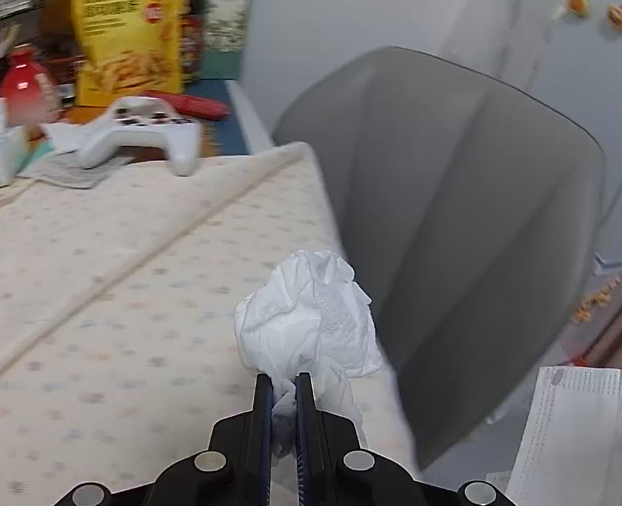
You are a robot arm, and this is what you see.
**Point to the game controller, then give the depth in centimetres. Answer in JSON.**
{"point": [145, 129], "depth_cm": 41}

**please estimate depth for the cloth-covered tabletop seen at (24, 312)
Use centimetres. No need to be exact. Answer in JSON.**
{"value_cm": 23}

